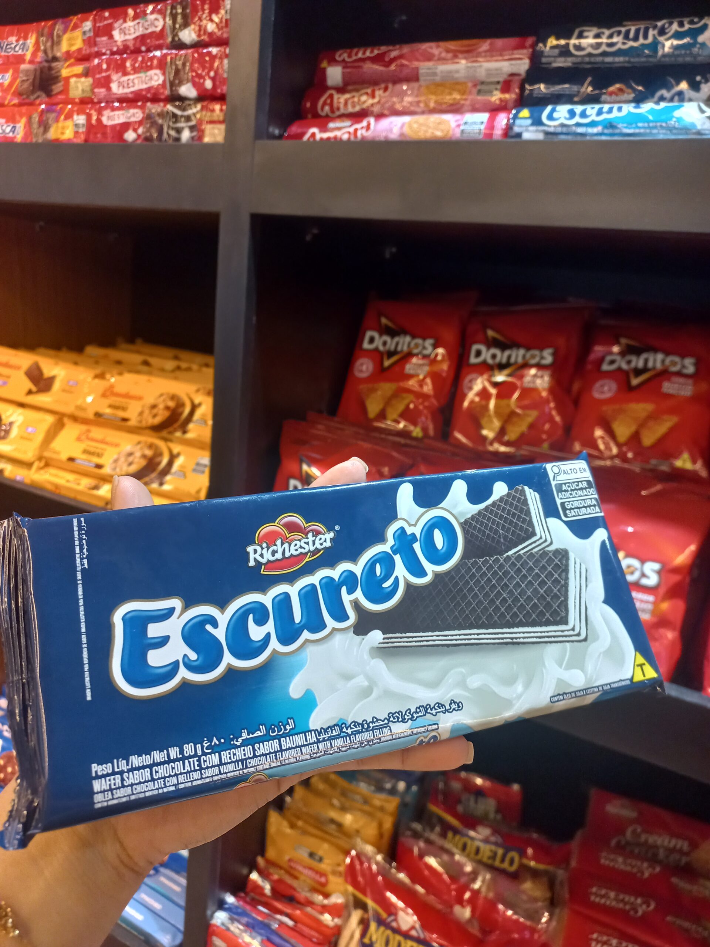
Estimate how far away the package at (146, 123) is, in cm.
63.2
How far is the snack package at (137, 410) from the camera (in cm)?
84.5
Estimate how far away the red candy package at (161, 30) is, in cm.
62.0
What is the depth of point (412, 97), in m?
0.536
